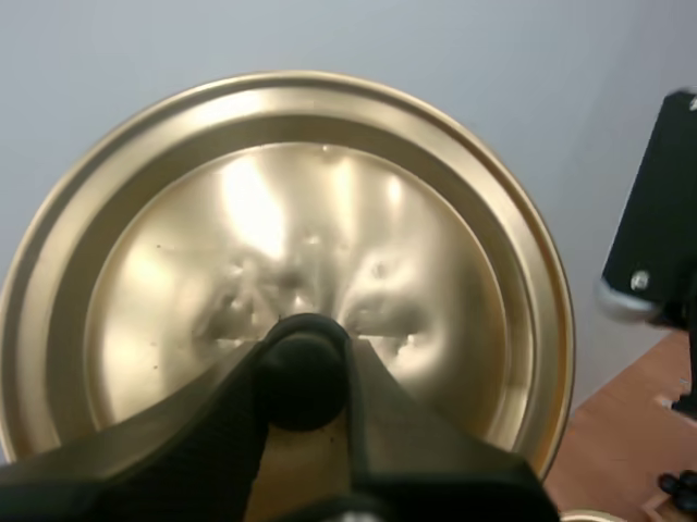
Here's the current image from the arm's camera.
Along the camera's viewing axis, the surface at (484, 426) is 15.9 centimetres out.
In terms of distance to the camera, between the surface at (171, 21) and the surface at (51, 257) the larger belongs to the surface at (171, 21).
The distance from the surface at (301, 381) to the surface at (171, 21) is 29.8 centimetres.
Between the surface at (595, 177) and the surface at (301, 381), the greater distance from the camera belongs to the surface at (595, 177).
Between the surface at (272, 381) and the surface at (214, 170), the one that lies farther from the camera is the surface at (214, 170).
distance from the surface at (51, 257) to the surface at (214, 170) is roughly 6.3 centimetres
